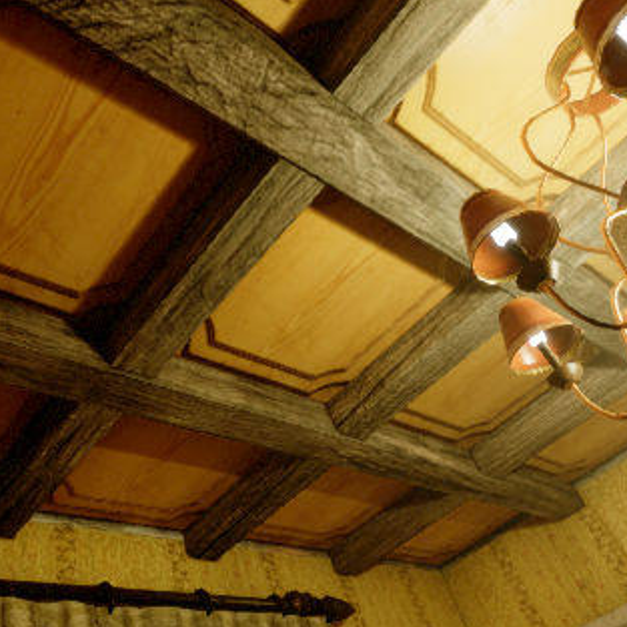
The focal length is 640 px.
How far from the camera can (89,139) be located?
1.27 m

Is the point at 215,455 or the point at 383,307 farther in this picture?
the point at 215,455

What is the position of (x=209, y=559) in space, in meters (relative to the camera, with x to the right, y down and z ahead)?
(-0.43, 1.00, 2.55)

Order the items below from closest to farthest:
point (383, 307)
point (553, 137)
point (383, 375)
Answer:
point (553, 137), point (383, 307), point (383, 375)

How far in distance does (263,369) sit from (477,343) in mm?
655

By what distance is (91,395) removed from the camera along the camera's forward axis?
1628 millimetres

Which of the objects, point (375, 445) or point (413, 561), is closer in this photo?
point (375, 445)

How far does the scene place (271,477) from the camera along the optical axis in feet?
7.52

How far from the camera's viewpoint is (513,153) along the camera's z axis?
5.49 feet

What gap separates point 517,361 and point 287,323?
0.66 m

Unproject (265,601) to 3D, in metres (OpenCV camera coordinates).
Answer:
(-0.19, 1.09, 2.42)

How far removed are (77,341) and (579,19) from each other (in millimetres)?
1241

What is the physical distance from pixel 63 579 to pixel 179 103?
1.62 meters

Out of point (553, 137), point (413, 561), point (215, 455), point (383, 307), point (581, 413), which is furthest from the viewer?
point (413, 561)

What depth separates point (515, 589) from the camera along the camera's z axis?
337 cm

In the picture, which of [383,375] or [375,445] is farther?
[375,445]

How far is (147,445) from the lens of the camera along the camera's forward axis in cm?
207

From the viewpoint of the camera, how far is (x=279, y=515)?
107 inches

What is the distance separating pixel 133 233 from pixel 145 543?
142 cm

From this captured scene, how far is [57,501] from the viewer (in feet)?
7.03

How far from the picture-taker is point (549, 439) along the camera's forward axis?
2.66 metres

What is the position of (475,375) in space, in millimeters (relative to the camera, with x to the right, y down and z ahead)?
(560, 222, 2372)

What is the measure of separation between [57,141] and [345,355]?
112 cm
